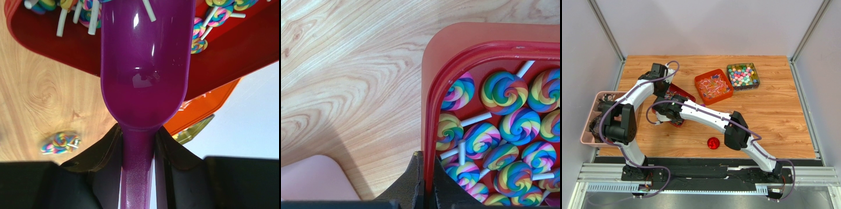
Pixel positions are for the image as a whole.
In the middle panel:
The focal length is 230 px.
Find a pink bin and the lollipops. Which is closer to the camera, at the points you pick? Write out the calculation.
Pink bin: at (300, 177), depth: about 22.0 cm
Lollipops: at (519, 125), depth: about 15.8 cm
Compare the depths: 15.8 < 22.0
Closer to the camera: lollipops
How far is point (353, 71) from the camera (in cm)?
22.1
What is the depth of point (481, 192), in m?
0.182
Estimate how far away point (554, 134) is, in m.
0.161
